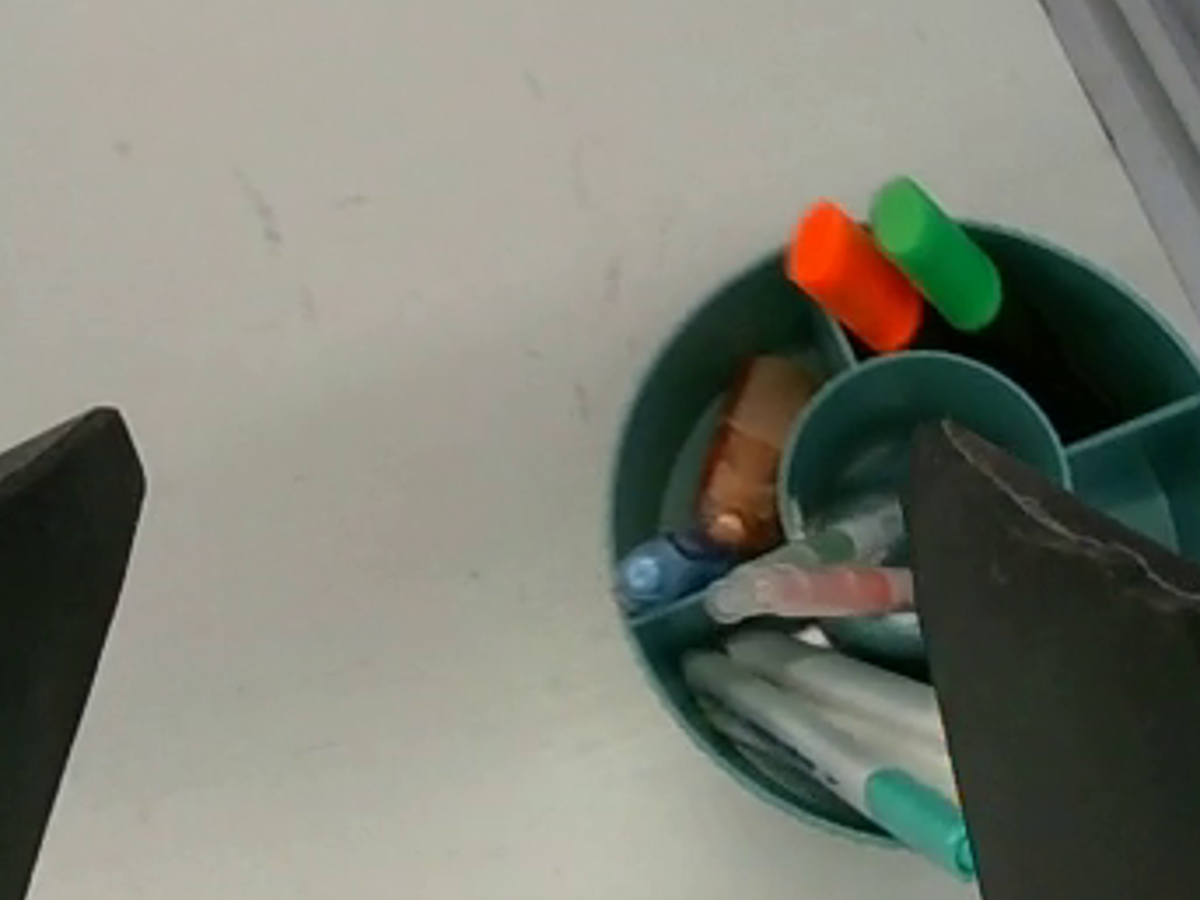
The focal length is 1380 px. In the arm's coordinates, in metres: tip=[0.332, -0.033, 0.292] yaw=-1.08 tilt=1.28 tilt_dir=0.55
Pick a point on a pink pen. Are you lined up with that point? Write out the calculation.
Pink pen: pixel (830, 586)
Going straight down, the gripper lands at: (713, 675)
Gap right in the picture ≈ 0.031 m
Gap up in the picture ≈ 0.006 m
Picture right, in the arm's axes = (cos(yaw), sin(yaw)) = (cos(-1.08), sin(-1.08)) = (0.471, -0.882)
Picture up, in the arm's axes = (-sin(yaw), cos(yaw)) = (0.882, 0.471)
Move = gap right × picture right + gap up × picture up = 0.031 × (0.471, -0.882) + 0.006 × (0.882, 0.471) = (0.020, -0.025) m
Target = tip + move = (0.332, -0.033) + (0.020, -0.025) = (0.352, -0.058) m
Distance to move = √(0.020² + (-0.025)²) = 0.032 m
Lined up (within 0.02 m)? 0.032 ≥ 0.02, so no
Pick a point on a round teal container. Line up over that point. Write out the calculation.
Round teal container: pixel (648, 404)
Going straight down, the gripper lands at: (713, 675)
Gap right in the picture ≈ -0.013 m
Gap up in the picture ≈ 0.066 m
Picture right, in the arm's axes = (cos(yaw), sin(yaw)) = (cos(-1.08), sin(-1.08)) = (0.471, -0.882)
Picture up, in the arm's axes = (-sin(yaw), cos(yaw)) = (0.882, 0.471)
Move = gap right × picture right + gap up × picture up = -0.013 × (0.471, -0.882) + 0.066 × (0.882, 0.471) = (0.052, 0.043) m
Target = tip + move = (0.332, -0.033) + (0.052, 0.043) = (0.384, 0.010) m
Distance to move = √(0.052² + 0.043²) = 0.067 m
Lined up before the move (within 0.02 m)? 0.067 ≥ 0.02, so no
